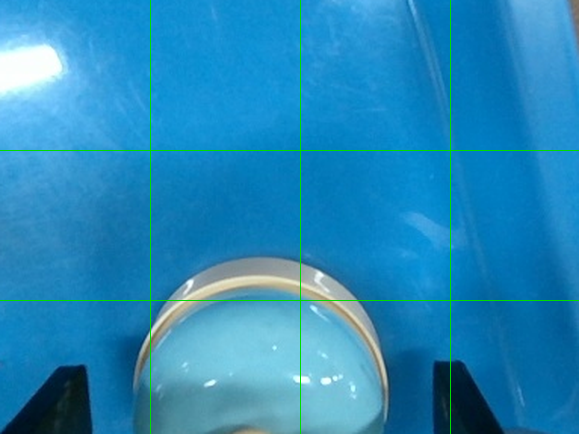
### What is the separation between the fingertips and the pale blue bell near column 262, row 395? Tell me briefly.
approx 42 millimetres

